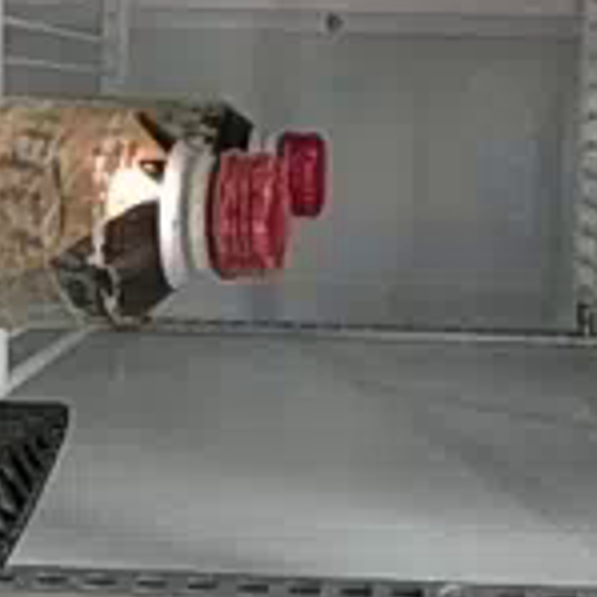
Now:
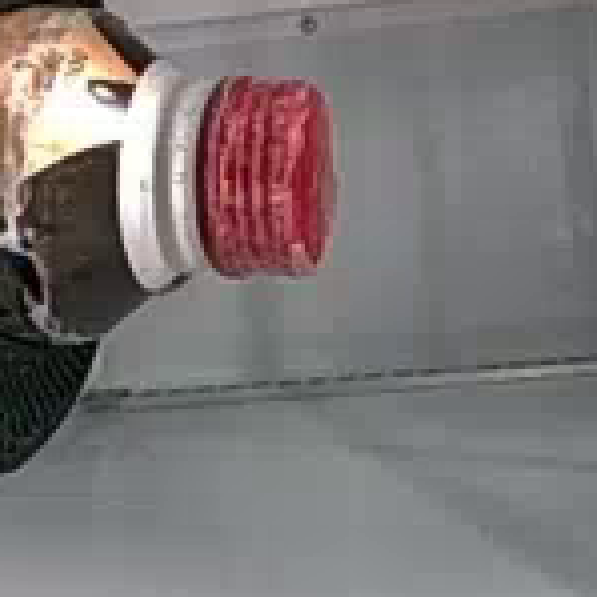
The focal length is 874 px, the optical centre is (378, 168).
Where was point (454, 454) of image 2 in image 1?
[425, 395]
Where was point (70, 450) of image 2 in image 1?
[100, 357]
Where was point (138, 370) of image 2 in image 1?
hidden
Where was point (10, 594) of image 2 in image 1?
[94, 460]
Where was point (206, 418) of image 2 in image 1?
[218, 345]
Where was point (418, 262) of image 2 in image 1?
[404, 236]
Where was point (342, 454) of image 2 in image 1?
[335, 386]
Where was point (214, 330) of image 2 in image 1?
hidden
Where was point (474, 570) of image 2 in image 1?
[441, 477]
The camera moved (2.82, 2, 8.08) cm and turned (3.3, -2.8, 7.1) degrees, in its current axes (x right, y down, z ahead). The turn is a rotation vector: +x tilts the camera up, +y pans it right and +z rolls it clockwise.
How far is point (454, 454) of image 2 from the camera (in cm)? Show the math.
Same point in image 1: (425, 395)
Lens distortion: small
With the camera's turn undone = (425, 395) rotated by (-3.3, 2.8, -7.1) degrees = (501, 440)
Parallax in x = 501 - 454 = 47 px
Pixels from centre = 501 - 378 = 123 px
Depth = (focal length * move right - pixels from centre * move ahead) / parallax = (874 * 2.82 - 123 * 8.08) / 47 = (2464.68 - 993.84) / 47 = 1470.84 / 47 = 31.3 cm
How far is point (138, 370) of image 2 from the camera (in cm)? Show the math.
Same point in image 1: hidden, so can't triangulate
Depth by eye: about 46.2 cm
